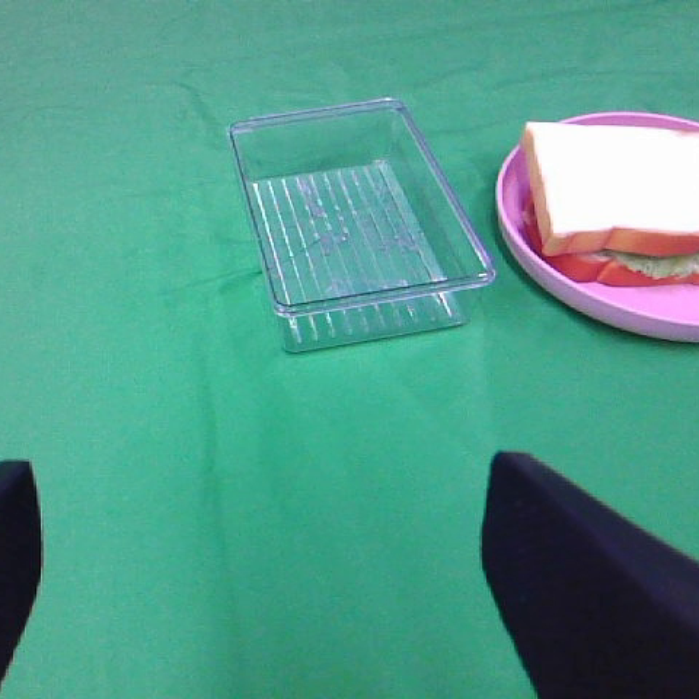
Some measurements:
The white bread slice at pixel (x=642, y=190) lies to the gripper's right.
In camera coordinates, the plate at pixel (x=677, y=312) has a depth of 45cm.
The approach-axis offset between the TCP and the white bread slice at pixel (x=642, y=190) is 35cm.
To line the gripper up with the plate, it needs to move 27cm right.
